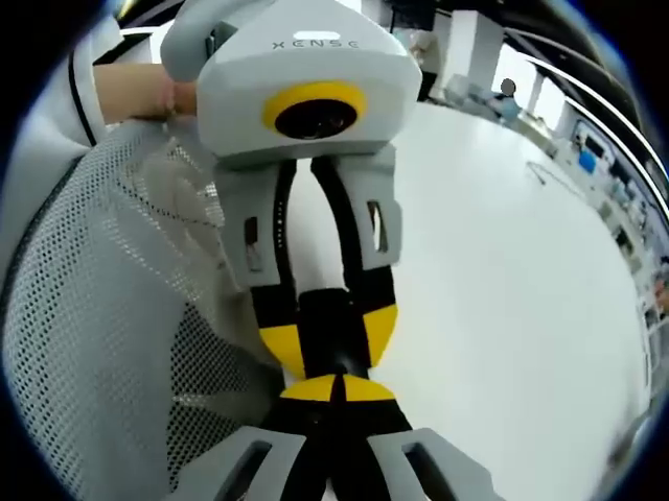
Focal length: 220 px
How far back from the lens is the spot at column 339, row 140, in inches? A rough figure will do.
I'd say 3 inches.

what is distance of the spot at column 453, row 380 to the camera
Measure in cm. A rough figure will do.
13 centimeters or so.

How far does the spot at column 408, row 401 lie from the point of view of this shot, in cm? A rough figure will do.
The spot at column 408, row 401 sits about 12 centimeters away.

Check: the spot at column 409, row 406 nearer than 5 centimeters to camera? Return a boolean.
False

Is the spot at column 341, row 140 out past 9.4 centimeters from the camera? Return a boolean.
False

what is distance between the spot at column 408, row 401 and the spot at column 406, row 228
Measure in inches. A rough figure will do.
Around 6 inches.

